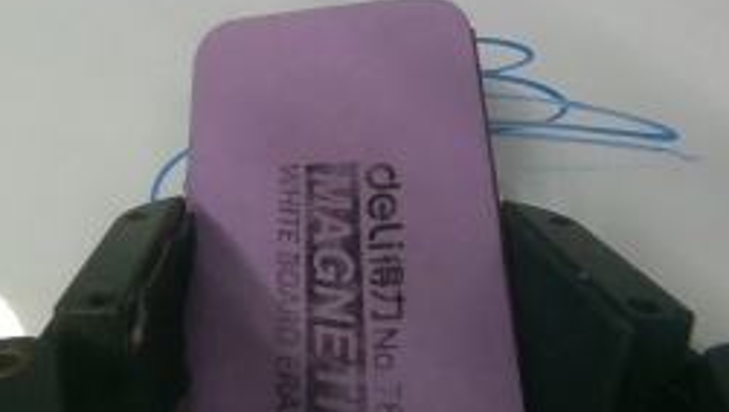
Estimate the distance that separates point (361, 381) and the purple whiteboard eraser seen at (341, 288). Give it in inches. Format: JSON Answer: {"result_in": 0.5}
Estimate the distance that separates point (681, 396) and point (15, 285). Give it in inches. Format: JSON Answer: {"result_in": 4.9}
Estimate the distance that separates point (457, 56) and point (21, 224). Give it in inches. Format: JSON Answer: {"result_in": 4.1}
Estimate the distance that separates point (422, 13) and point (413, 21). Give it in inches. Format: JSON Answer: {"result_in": 0.1}
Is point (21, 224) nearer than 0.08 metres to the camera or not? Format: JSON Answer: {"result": false}
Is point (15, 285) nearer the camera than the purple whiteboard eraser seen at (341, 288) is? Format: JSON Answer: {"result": false}
